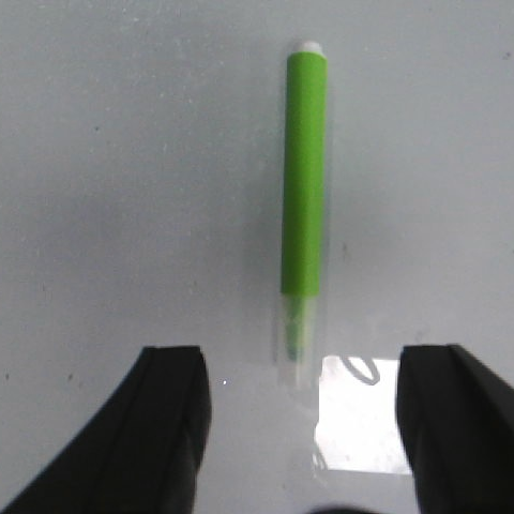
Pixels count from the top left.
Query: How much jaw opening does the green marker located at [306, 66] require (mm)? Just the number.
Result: 16
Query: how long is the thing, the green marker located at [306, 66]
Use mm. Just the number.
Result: 142
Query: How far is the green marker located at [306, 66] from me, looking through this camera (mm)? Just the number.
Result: 211
